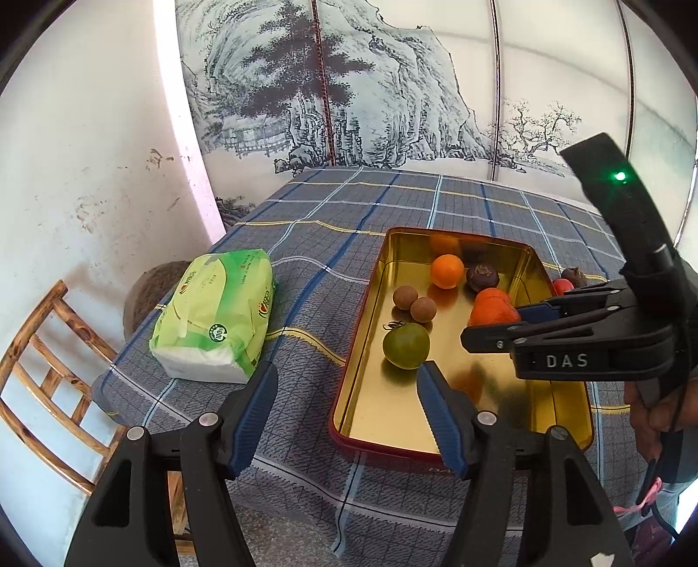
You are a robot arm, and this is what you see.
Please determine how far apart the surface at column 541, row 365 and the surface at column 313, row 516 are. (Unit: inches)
approx. 5.9 inches
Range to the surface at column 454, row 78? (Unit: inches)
approx. 20.0 inches
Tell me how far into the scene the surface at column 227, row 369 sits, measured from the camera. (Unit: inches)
approx. 7.8 inches
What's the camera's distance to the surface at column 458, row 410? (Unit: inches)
approx. 3.1 inches
